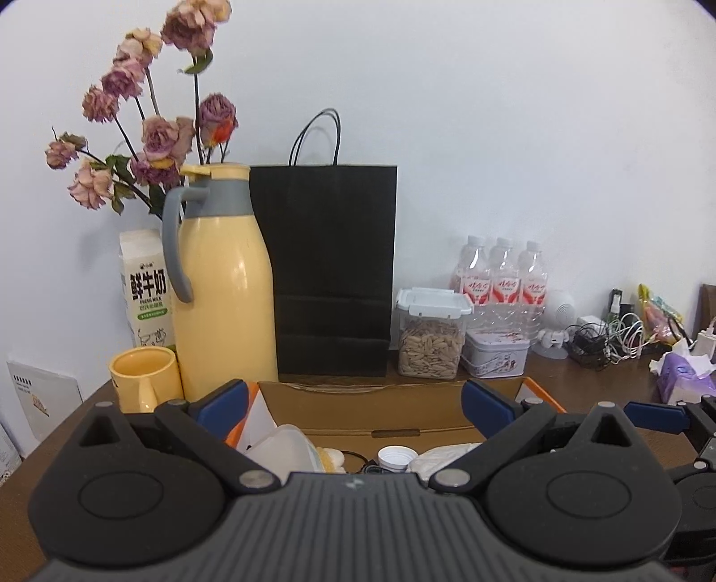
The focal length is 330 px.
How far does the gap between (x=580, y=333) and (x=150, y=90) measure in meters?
1.045

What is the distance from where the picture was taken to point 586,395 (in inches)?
17.46

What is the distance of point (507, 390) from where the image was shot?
0.375 metres

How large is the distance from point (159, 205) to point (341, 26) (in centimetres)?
47.4

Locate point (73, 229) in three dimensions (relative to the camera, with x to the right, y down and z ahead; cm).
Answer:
(-66.4, -16.1, 56.5)

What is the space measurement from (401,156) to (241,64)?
1.195 feet

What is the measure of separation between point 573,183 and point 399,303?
0.479m

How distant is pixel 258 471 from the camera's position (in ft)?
0.204

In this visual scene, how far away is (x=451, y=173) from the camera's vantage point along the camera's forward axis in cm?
57.1

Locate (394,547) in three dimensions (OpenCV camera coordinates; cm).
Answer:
(0.6, 3.9, 4.2)

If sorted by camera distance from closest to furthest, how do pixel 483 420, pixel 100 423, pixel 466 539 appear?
pixel 466 539 → pixel 100 423 → pixel 483 420

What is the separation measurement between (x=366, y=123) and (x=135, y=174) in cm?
39.7

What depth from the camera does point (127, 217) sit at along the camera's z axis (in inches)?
22.37

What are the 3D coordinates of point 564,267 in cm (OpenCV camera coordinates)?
(44.9, -6.8, 61.8)

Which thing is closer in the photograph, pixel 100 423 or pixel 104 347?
pixel 100 423

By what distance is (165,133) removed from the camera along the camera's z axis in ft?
1.111

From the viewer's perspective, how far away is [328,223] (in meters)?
0.485

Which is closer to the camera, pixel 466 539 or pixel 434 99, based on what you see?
pixel 466 539

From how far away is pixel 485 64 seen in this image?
0.511 metres

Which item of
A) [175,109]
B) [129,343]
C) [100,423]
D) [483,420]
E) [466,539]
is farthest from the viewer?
[129,343]

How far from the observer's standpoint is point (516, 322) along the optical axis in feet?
1.921

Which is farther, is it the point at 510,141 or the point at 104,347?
the point at 104,347

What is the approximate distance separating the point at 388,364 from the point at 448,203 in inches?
12.25
